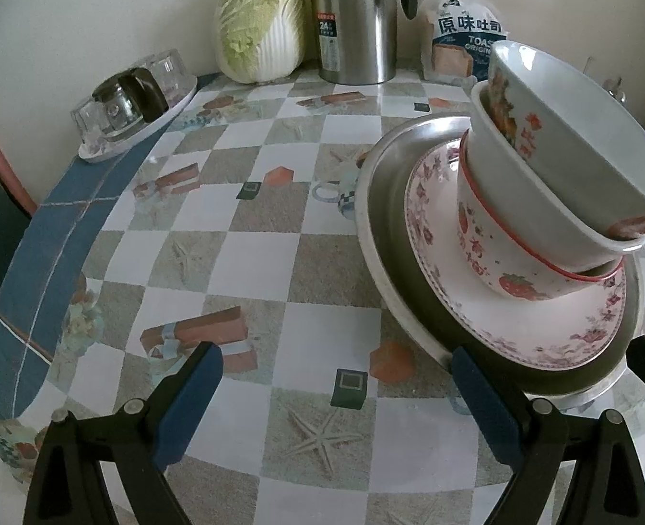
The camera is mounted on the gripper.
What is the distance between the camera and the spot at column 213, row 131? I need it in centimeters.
It's about 34.8 cm away.

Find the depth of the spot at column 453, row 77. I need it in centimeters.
Around 35.6 cm.

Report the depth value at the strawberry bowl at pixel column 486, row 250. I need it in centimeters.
The depth is 12.8 cm.

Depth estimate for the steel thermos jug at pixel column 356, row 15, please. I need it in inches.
That's 11.6 in.

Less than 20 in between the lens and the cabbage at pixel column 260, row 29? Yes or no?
yes

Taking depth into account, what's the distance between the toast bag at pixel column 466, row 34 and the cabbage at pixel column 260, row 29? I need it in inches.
11.5 in

